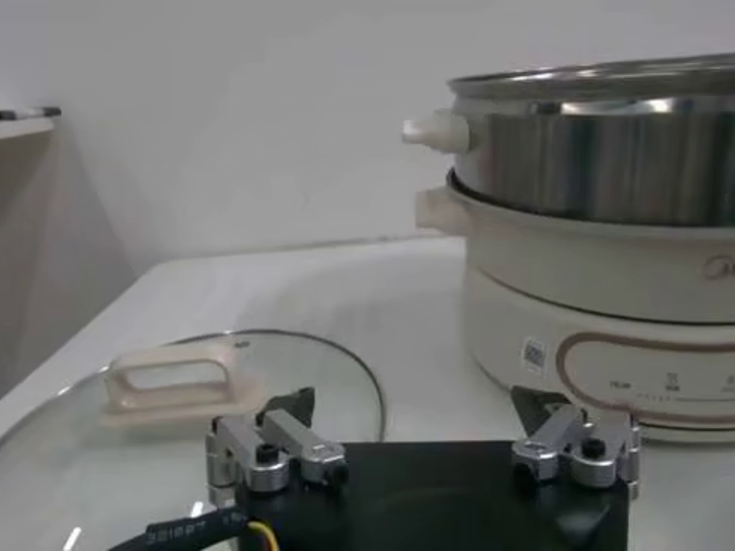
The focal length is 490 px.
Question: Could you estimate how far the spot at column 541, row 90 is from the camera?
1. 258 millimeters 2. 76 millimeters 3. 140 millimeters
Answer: 1

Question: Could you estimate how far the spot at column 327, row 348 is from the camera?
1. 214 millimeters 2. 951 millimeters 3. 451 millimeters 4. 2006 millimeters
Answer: 3

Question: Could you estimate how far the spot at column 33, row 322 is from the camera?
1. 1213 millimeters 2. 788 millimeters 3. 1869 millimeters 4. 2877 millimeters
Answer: 2

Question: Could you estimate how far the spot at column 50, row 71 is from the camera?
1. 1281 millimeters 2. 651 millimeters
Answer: 2

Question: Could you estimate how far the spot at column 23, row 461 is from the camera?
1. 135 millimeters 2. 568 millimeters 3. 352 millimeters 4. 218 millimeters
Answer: 3

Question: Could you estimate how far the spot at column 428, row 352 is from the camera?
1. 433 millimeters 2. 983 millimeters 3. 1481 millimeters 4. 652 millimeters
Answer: 1

